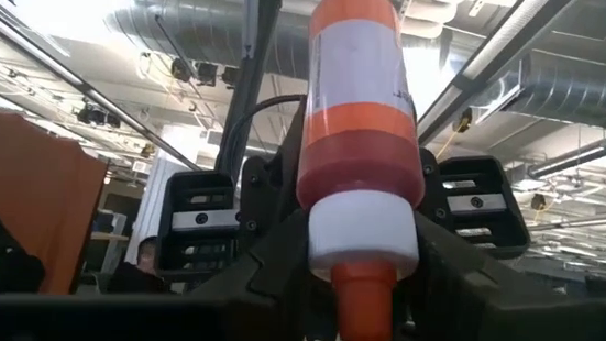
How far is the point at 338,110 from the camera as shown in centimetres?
10.8

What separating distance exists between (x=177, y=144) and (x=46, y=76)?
1609 mm

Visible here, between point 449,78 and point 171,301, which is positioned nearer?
point 171,301

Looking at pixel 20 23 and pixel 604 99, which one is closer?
pixel 604 99

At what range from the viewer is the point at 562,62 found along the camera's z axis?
236.9 cm

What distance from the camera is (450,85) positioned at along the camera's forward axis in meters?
2.547

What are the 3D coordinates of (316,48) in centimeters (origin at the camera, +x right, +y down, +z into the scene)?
(0.5, -4.5, 13.4)

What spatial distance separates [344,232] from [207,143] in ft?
16.827

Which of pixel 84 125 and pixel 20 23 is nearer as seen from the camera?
pixel 20 23

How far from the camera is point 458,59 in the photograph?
2.509 meters

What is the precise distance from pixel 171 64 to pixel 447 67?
98.87 inches

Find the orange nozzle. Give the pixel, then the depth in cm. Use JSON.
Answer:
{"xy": [362, 307], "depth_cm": 8.6}

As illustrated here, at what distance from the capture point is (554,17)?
1629mm

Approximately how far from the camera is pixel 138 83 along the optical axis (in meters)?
4.031

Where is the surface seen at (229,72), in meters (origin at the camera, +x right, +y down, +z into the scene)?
(-0.716, -0.963, 3.541)

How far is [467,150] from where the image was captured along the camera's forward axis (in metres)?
4.094

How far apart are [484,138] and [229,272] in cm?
430.6

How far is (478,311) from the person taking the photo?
0.214ft
